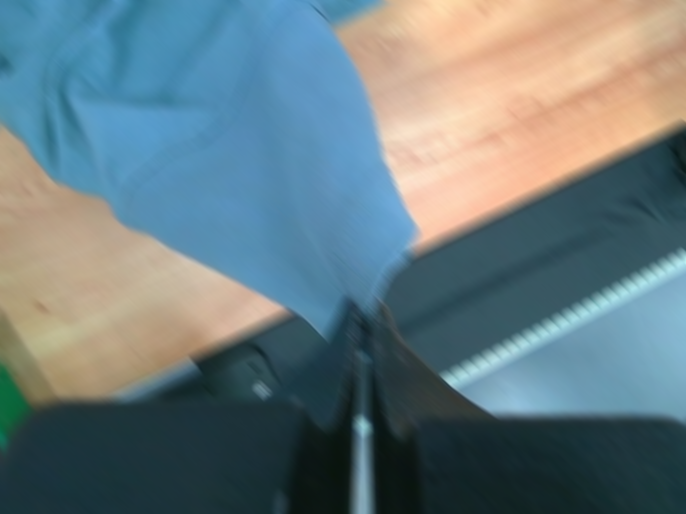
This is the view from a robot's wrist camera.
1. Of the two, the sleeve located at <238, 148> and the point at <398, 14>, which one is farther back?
point at <398, 14>
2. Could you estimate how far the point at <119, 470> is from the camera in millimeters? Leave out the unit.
32
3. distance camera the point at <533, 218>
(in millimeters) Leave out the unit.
418
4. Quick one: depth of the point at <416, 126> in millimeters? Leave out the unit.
387
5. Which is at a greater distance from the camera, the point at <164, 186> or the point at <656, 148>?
point at <656, 148>
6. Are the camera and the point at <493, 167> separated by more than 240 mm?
yes
